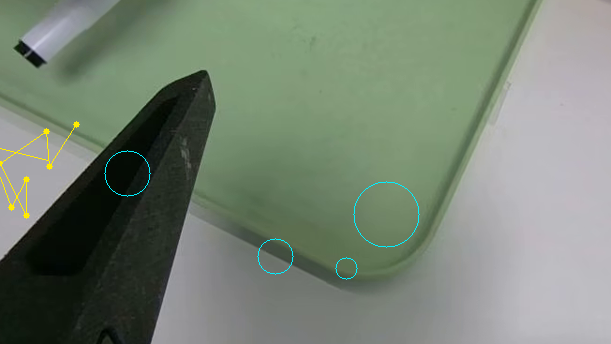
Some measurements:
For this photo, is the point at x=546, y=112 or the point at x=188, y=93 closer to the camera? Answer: The point at x=188, y=93.
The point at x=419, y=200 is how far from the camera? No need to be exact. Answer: 12 inches.
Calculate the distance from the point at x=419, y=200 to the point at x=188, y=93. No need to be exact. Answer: 8 inches.
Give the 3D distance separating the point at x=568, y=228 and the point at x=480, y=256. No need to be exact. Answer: 2 inches.
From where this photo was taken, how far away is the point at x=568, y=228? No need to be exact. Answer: 11 inches.
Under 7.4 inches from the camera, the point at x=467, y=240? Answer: No.
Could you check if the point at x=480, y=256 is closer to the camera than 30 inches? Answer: Yes.
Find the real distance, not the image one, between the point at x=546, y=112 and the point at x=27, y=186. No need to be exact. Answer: 11 inches.
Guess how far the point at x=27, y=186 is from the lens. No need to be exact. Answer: 13 inches.
